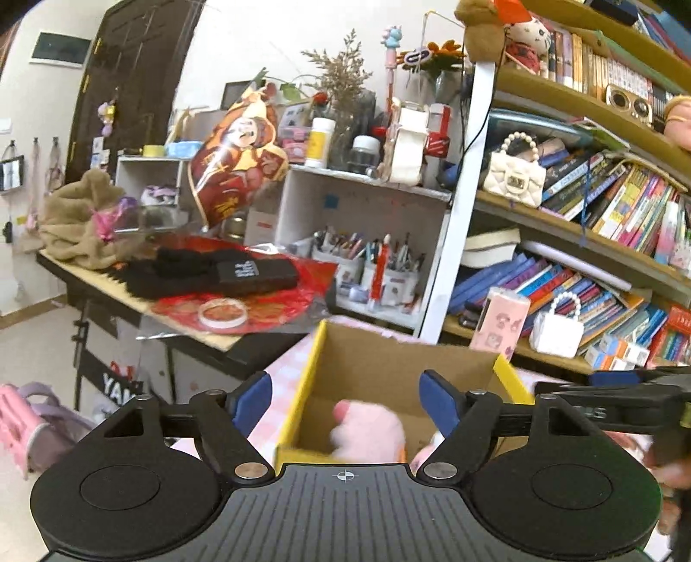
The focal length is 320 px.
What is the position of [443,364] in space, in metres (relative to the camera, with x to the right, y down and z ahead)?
(0.120, 0.083, 0.386)

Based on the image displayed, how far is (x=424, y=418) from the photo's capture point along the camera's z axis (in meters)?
0.416

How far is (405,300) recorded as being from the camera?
0.827 meters

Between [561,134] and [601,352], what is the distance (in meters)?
0.498

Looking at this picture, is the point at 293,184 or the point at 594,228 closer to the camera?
the point at 594,228

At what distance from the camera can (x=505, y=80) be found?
51.9 centimetres

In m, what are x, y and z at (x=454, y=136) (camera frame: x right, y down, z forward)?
(0.253, -0.383, 0.669)

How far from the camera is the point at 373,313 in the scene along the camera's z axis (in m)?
0.766

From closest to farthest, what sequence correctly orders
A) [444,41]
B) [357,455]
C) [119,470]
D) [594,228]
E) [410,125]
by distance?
1. [119,470]
2. [357,455]
3. [410,125]
4. [594,228]
5. [444,41]

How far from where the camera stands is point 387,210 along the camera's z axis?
3.010 feet

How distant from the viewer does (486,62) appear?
47.4cm

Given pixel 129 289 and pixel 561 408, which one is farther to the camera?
pixel 129 289

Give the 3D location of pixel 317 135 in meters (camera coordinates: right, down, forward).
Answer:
(-0.073, -0.384, 0.695)

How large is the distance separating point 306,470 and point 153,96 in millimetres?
1663

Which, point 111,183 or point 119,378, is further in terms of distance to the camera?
point 119,378

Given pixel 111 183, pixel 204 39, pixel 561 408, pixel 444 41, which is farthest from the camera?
pixel 204 39

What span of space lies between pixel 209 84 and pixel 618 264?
1.493 m

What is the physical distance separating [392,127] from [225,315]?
1.522 ft

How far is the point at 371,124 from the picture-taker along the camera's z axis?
29.60 inches

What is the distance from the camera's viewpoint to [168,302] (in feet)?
1.751

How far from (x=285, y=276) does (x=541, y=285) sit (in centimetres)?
56.2

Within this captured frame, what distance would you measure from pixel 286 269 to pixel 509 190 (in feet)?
1.547

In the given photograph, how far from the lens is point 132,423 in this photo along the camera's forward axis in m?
0.076
